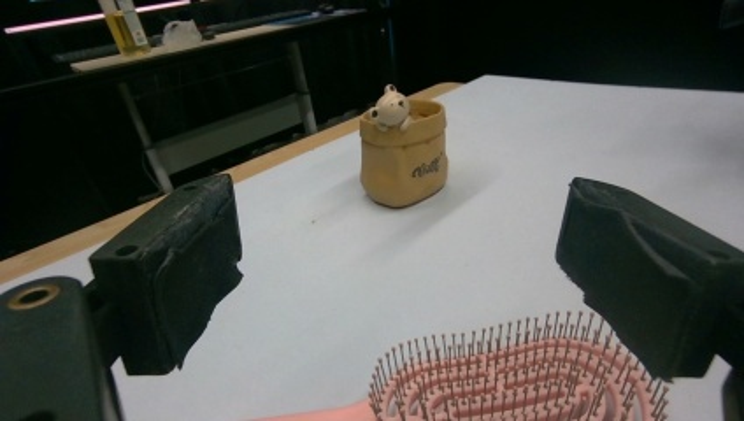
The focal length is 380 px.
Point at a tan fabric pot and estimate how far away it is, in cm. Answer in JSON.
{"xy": [404, 155], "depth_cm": 32.4}
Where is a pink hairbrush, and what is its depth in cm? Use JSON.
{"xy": [548, 371], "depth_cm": 18.4}
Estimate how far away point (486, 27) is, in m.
1.057
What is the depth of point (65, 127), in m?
1.315
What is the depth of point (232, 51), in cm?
107.6
